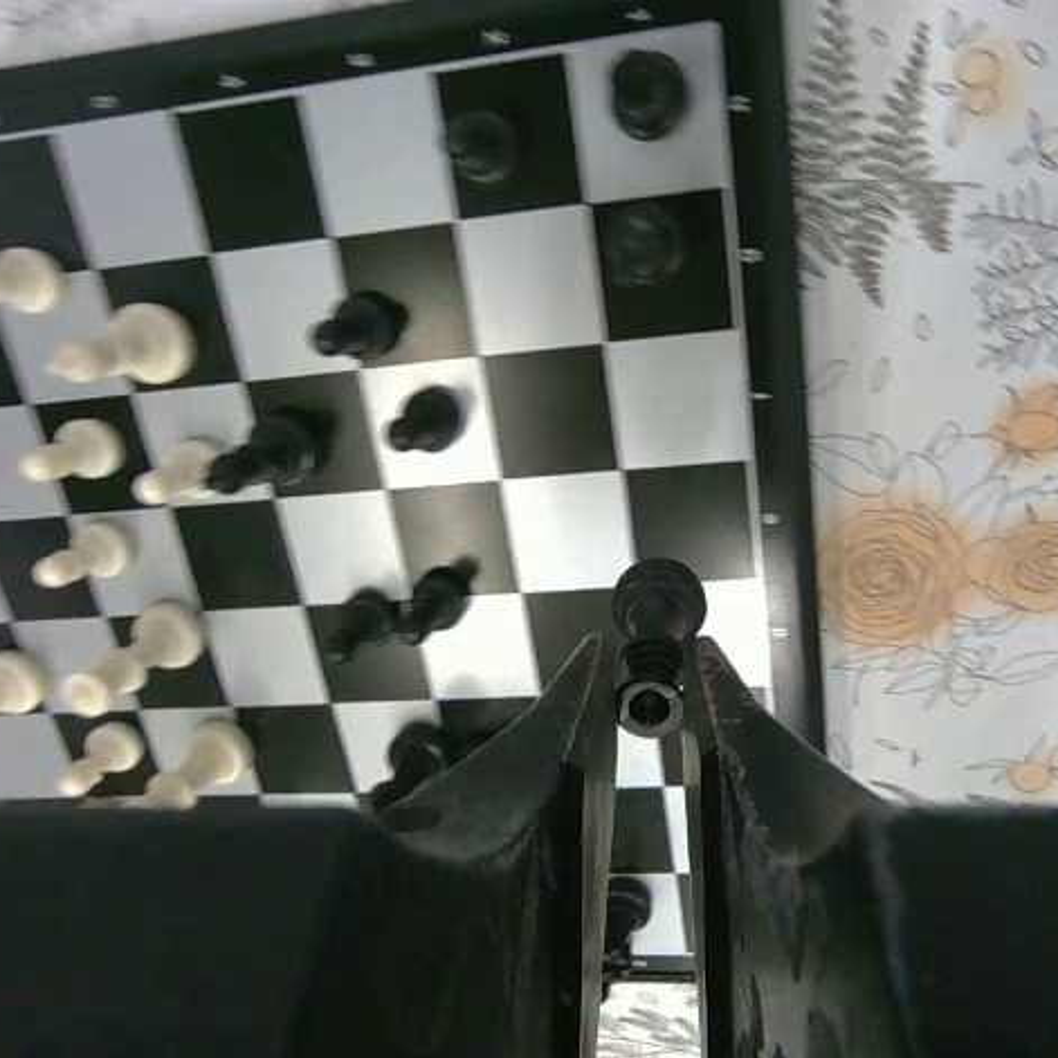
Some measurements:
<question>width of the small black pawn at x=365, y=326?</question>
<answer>In reality, the small black pawn at x=365, y=326 is 1.6 cm wide.</answer>
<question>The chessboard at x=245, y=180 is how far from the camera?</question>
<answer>From the viewpoint of this photo, the chessboard at x=245, y=180 is 20.7 cm away.</answer>
